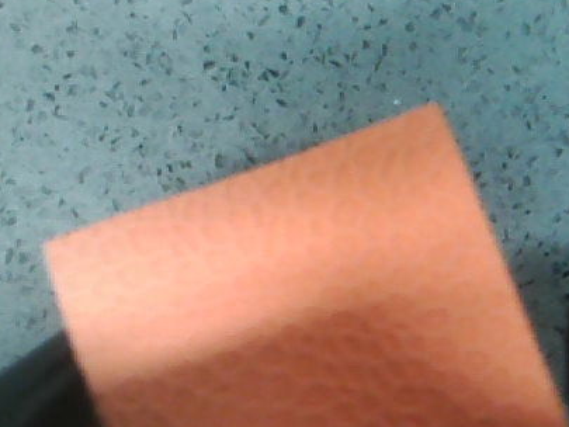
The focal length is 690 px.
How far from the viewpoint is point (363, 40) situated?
16.2cm

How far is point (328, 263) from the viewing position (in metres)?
0.094

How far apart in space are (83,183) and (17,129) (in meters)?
0.020

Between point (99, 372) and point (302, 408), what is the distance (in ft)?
0.089

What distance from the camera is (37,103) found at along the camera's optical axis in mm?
167

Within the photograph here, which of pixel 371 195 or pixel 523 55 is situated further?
pixel 523 55

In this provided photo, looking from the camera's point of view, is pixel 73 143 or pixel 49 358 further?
pixel 73 143

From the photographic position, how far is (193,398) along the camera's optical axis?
0.305 ft

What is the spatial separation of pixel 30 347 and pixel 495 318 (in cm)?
10.9

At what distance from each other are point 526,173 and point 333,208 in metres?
0.076

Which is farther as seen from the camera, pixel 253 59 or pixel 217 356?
pixel 253 59

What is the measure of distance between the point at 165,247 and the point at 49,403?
2.4 centimetres

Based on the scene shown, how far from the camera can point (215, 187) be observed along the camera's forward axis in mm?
98

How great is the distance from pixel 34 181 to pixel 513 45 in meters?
0.116

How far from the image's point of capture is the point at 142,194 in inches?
6.37

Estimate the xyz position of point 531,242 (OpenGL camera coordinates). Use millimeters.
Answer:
(55, -7, -151)

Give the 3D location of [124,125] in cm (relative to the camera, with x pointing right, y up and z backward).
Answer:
(-3.7, 2.1, -16.5)

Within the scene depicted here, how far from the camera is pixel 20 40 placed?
17.0cm

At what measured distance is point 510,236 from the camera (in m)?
0.152

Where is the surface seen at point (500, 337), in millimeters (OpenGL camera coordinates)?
(29, -17, -90)

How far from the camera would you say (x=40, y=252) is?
16.2 centimetres
